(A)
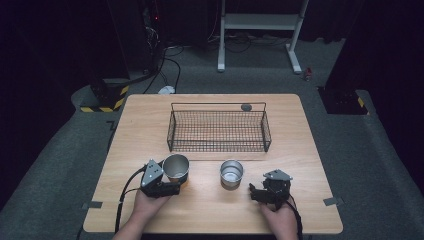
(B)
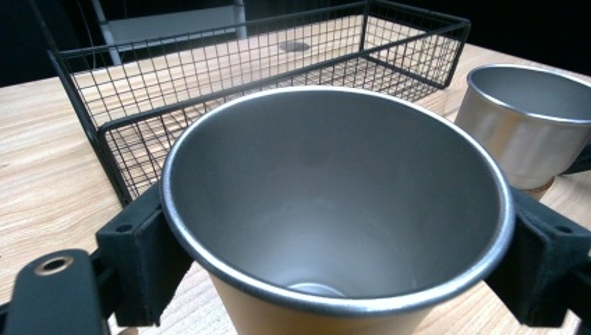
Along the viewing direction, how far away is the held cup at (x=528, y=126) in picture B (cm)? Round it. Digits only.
16
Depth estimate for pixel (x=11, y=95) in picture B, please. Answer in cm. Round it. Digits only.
34
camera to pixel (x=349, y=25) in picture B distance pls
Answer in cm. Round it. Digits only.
54
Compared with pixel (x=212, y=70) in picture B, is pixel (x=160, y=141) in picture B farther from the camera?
no
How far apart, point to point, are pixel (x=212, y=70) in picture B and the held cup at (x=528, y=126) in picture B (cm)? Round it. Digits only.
35
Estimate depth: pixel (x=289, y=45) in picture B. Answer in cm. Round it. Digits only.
49
